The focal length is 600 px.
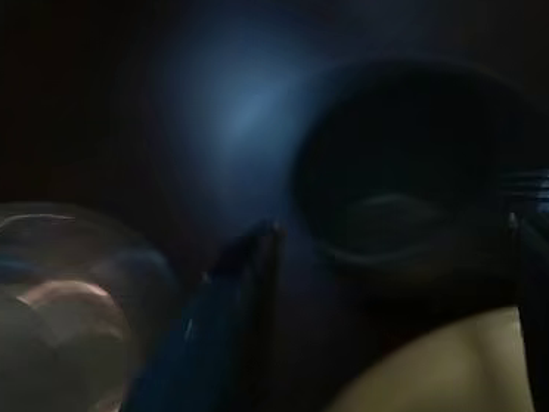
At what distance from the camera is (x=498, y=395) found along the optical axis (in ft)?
0.58

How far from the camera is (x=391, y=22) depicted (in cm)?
33.8

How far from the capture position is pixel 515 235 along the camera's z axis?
0.10 m

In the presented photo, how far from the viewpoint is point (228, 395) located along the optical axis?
7.4 cm

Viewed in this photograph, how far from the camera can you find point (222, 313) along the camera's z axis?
0.08 metres

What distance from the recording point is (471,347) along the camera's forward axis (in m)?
0.18

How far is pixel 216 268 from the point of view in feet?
0.30

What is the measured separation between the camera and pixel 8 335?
0.23 metres

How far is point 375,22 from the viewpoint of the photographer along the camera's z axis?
0.34m
